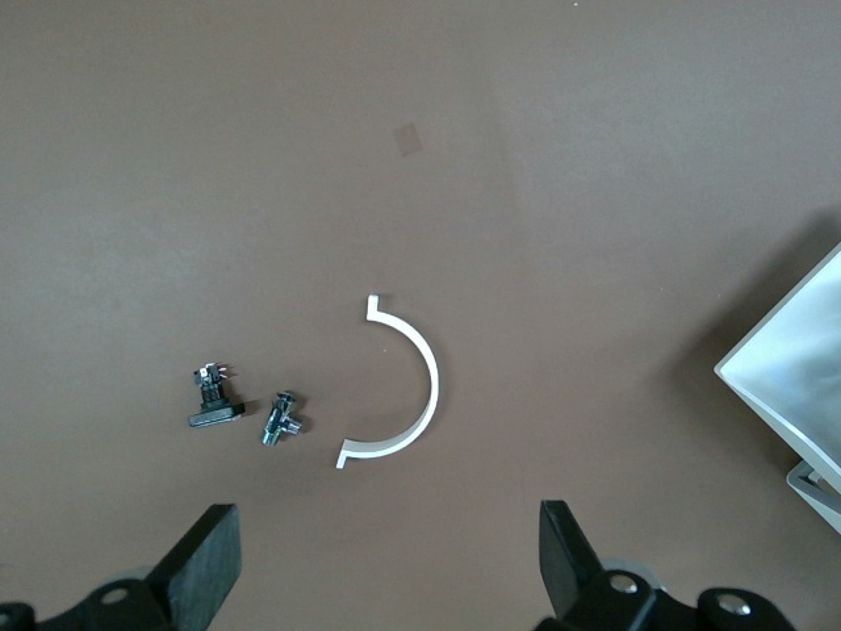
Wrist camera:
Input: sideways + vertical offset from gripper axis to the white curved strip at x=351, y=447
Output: Move the gripper 7.2 cm to the left and 11.4 cm down.
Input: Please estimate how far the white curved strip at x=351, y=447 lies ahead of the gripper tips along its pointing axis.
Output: The white curved strip at x=351, y=447 is 39.6 cm ahead.
